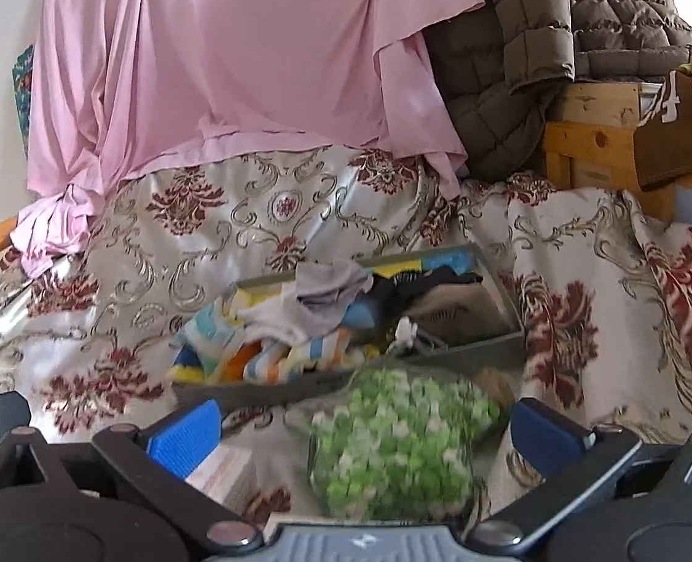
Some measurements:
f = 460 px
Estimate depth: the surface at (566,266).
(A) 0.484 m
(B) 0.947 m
(A)
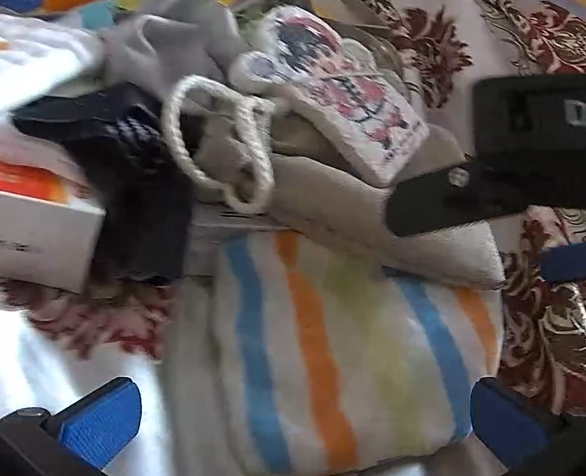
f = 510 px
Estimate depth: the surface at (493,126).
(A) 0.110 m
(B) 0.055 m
(A)
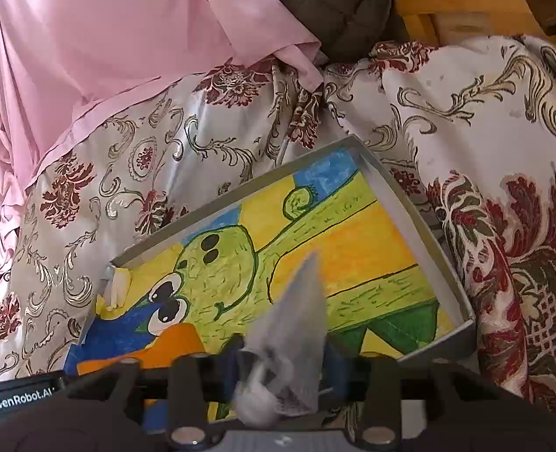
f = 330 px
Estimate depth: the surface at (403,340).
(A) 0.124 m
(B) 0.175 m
(B)
